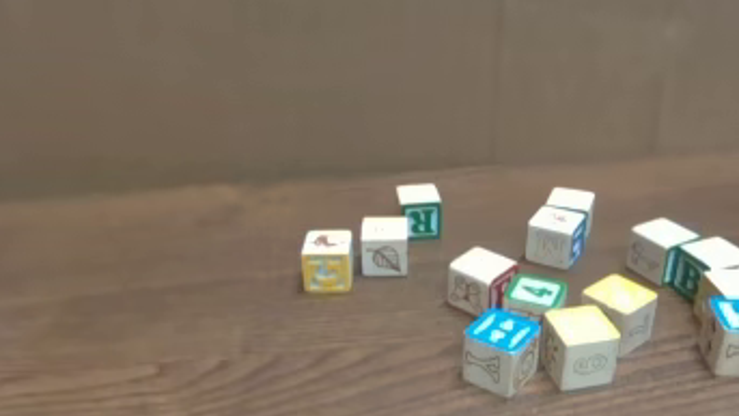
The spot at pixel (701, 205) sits 55 cm from the camera.
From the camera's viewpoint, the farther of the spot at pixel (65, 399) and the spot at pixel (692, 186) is the spot at pixel (692, 186).
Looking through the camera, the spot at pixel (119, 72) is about 60 cm away.
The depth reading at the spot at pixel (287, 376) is 38 cm.
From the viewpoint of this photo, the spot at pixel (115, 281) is 48 cm away.
